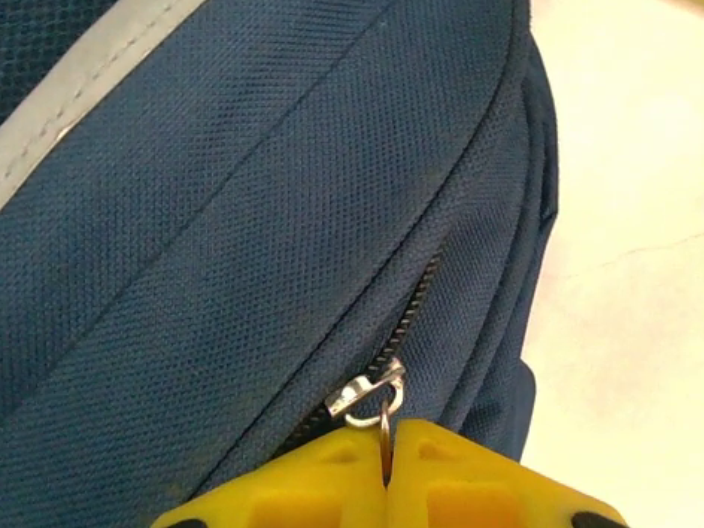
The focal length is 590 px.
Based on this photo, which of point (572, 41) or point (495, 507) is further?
point (572, 41)

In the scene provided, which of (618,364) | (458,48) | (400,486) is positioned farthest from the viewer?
(618,364)

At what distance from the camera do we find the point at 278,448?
0.090 m

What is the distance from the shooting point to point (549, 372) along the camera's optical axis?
0.246m

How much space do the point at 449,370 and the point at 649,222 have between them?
212mm

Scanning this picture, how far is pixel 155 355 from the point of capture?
8.5 centimetres

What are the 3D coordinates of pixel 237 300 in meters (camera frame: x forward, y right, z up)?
(0.089, -0.017, -0.005)

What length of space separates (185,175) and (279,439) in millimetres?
42

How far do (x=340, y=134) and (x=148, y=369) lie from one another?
0.149ft

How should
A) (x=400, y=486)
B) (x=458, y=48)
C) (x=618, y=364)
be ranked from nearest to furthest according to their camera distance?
1. (x=400, y=486)
2. (x=458, y=48)
3. (x=618, y=364)

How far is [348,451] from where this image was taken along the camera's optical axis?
0.082m

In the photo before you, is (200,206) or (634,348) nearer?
(200,206)

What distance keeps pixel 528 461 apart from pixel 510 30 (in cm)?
18.7

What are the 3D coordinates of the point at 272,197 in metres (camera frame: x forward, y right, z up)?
(0.091, -0.012, 0.010)

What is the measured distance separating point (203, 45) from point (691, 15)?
32.1 cm

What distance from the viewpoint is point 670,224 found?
27.9cm

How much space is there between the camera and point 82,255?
8.5 centimetres

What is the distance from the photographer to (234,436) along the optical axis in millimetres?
86

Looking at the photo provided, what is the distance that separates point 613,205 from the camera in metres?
0.270

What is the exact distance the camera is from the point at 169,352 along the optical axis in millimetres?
86

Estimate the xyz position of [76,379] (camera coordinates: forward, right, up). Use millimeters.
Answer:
(84, -38, -16)

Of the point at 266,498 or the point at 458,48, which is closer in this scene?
the point at 266,498
